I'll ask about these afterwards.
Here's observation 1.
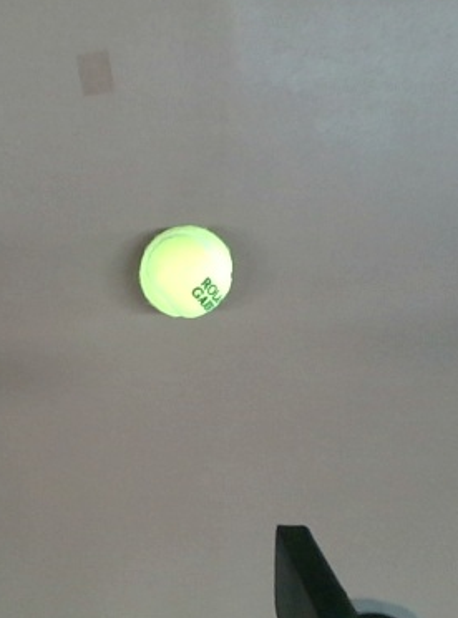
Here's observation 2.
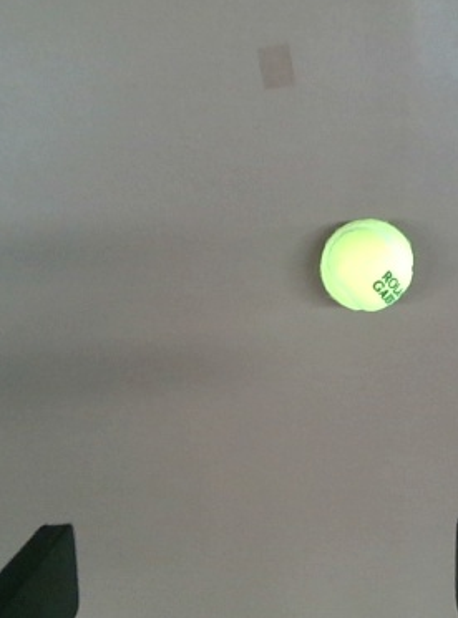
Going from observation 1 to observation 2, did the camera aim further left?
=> Yes
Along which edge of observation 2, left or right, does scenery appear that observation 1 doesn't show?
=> Left
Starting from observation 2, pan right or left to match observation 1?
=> Right
